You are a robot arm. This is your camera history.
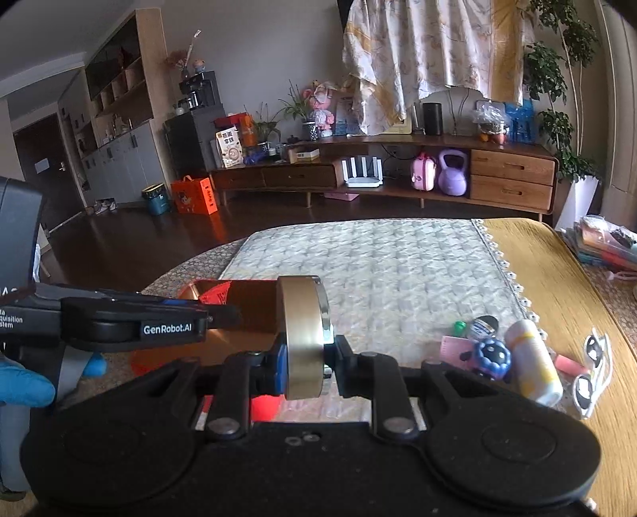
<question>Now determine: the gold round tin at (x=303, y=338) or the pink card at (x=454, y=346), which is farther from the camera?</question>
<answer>pink card</answer>
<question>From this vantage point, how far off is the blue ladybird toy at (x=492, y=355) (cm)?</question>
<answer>26</answer>
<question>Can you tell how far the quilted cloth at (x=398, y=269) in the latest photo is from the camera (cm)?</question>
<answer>49</answer>
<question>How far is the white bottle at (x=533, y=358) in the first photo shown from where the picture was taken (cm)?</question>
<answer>24</answer>
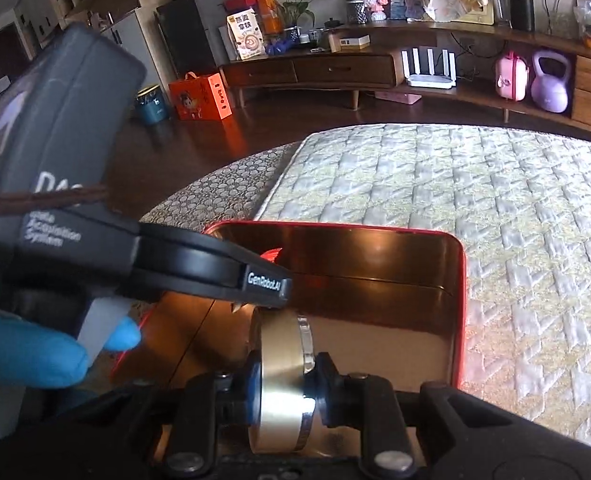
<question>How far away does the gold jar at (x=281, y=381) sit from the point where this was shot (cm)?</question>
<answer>11</answer>
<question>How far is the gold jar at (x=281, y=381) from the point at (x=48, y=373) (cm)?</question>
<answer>8</answer>
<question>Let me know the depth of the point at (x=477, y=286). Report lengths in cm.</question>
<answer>24</answer>
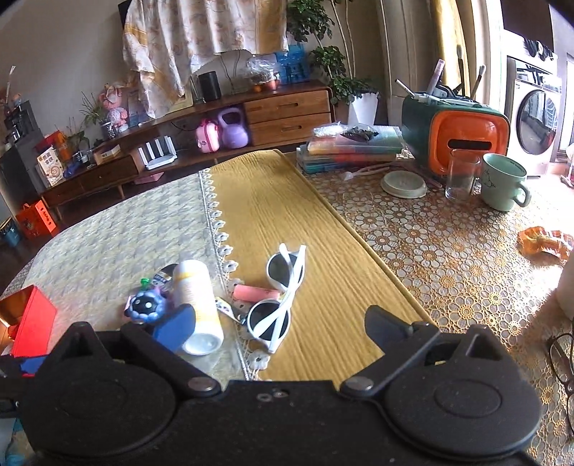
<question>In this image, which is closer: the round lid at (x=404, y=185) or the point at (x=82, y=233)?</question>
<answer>round lid at (x=404, y=185)</answer>
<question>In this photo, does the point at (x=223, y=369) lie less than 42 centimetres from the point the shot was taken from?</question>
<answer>Yes.</answer>
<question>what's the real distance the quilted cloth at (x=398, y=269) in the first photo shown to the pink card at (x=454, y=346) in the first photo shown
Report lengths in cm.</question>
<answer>20</answer>
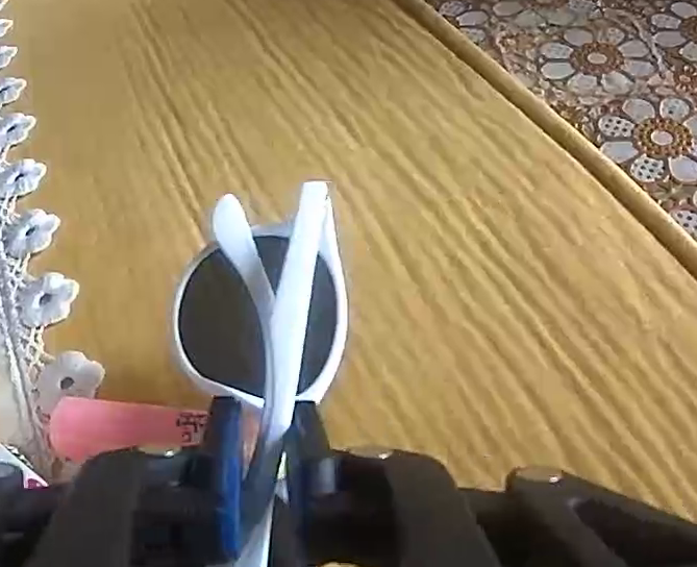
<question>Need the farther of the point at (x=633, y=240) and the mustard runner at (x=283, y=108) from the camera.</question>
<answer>mustard runner at (x=283, y=108)</answer>
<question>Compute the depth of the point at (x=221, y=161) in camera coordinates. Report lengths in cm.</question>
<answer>26</answer>
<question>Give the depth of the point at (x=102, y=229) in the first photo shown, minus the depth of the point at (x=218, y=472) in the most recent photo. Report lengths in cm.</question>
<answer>280</answer>
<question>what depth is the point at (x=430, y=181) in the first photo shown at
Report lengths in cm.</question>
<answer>158</answer>
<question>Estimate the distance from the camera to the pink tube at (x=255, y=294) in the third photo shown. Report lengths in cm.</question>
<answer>28</answer>
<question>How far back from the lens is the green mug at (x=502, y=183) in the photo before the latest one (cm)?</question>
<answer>30</answer>
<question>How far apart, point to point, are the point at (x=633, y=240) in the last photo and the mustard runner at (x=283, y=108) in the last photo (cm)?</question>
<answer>13</answer>
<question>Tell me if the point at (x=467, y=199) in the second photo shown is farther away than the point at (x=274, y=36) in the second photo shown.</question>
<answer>No.</answer>
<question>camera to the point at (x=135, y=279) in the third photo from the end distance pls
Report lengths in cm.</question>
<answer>10</answer>
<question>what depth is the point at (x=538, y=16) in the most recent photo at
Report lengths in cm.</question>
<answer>29</answer>
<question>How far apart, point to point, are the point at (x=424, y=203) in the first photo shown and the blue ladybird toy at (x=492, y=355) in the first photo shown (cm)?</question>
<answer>173</answer>
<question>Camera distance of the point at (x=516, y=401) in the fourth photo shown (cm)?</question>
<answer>19</answer>
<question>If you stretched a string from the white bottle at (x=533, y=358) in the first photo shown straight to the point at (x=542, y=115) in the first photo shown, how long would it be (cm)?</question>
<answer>178</answer>
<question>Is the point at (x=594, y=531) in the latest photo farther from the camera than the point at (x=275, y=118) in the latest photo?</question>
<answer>No.</answer>
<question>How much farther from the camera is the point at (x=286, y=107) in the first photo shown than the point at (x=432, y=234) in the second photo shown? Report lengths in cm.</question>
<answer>181</answer>
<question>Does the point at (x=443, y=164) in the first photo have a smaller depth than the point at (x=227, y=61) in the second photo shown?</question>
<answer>Yes.</answer>
